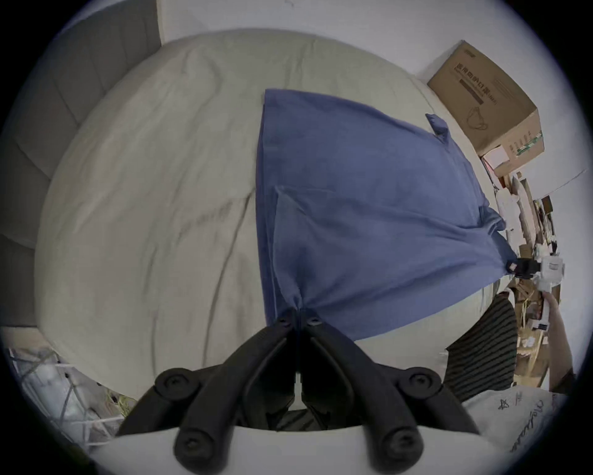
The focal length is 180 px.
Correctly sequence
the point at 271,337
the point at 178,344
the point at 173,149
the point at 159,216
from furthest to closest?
the point at 173,149 → the point at 159,216 → the point at 178,344 → the point at 271,337

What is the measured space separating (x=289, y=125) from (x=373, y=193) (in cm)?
14.6

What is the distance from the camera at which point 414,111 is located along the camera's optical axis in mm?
336

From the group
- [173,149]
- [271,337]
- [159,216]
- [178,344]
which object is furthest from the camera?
[173,149]

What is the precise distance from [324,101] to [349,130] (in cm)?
7.3

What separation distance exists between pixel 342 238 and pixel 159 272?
0.191 meters

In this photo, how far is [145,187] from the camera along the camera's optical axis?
15.0 cm

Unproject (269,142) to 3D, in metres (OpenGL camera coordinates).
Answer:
(-0.034, 0.119, -0.195)

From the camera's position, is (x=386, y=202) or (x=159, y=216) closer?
(x=159, y=216)

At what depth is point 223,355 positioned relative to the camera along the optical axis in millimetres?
135

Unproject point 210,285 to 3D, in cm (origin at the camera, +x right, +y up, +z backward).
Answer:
(-7.9, -4.3, -14.6)

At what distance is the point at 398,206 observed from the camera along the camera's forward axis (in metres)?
0.207

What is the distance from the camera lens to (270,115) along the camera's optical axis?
208 millimetres

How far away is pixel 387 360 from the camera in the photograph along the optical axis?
0.168 metres

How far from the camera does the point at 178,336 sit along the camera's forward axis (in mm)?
129

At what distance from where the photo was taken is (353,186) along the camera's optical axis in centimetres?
19.8

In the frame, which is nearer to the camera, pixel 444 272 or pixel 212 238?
pixel 212 238

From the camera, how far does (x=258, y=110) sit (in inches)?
8.20

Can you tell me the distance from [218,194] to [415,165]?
29.8cm

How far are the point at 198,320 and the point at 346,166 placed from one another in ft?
0.782

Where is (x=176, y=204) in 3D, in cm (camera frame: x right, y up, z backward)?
(-12.5, 3.5, -15.4)

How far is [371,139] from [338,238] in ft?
0.571

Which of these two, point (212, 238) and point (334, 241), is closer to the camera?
point (212, 238)
